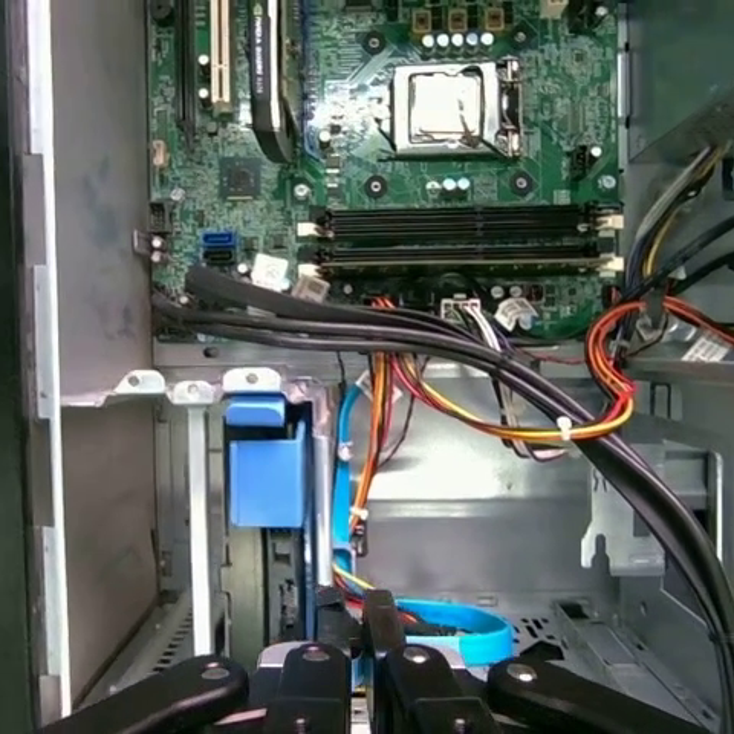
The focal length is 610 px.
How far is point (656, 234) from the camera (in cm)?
29.6
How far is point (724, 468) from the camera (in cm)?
22.3
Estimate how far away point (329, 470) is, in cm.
19.2
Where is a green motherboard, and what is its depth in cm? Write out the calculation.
Position in the image: (421, 106)
Endpoints: (152, 168), (618, 168)
Size in pixels = 618 - 152 = 466 px
Physical size ≈ 24.2 cm
Depth = focal length * physical size / size in pixels = 610 * 24.2 / 466 = 31.7 cm
